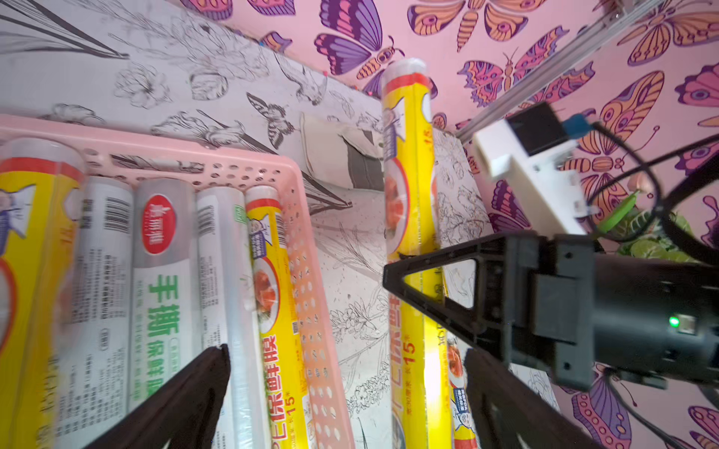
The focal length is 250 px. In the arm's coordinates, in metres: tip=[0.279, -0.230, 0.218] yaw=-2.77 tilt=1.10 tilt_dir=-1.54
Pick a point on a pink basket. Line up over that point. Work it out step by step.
Pink basket: at (194, 155)
Where the gripper would land: (242, 371)
Gap right in the picture ≈ -0.082 m
Gap up in the picture ≈ 0.158 m
Picture right, in the arm's axes = (cos(yaw), sin(yaw)) = (cos(-2.77), sin(-2.77)) = (-0.932, -0.363)
Picture up, in the arm's axes = (-sin(yaw), cos(yaw)) = (0.363, -0.932)
Move = gap right · picture right + gap up · picture up = -0.082 · (-0.932, -0.363) + 0.158 · (0.363, -0.932) = (0.134, -0.117) m
New position = tip + move = (0.279, -0.230) + (0.134, -0.117) = (0.413, -0.347) m
Length of the move = √(0.134² + (-0.117)²) = 0.178 m
Lined up already (within 0.02 m)? 0.178 ≥ 0.02, so no
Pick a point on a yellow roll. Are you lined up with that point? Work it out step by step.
Yellow roll: at (408, 175)
Where the gripper would land: (242, 371)
Gap right in the picture ≈ 0.060 m
Gap up in the picture ≈ 0.118 m
Picture right, in the arm's axes = (cos(yaw), sin(yaw)) = (cos(-2.77), sin(-2.77)) = (-0.932, -0.363)
Picture up, in the arm's axes = (-sin(yaw), cos(yaw)) = (0.363, -0.932)
Move = gap right · picture right + gap up · picture up = 0.060 · (-0.932, -0.363) + 0.118 · (0.363, -0.932) = (-0.013, -0.132) m
New position = tip + move = (0.279, -0.230) + (-0.013, -0.132) = (0.266, -0.362) m
Length of the move = √((-0.013)² + (-0.132)²) = 0.133 m
Lined up (within 0.02 m)? 0.133 ≥ 0.02, so no
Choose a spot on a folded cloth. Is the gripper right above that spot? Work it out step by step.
Folded cloth: at (342, 155)
Where the gripper would land: (242, 371)
Gap right in the picture ≈ 0.113 m
Gap up in the picture ≈ 0.311 m
Picture right, in the arm's axes = (cos(yaw), sin(yaw)) = (cos(-2.77), sin(-2.77)) = (-0.932, -0.363)
Picture up, in the arm's axes = (-sin(yaw), cos(yaw)) = (0.363, -0.932)
Move = gap right · picture right + gap up · picture up = 0.113 · (-0.932, -0.363) + 0.311 · (0.363, -0.932) = (0.008, -0.331) m
New position = tip + move = (0.279, -0.230) + (0.008, -0.331) = (0.287, -0.561) m
Length of the move = √(0.008² + (-0.331)²) = 0.331 m
Lined up (within 0.02 m)? 0.331 ≥ 0.02, so no
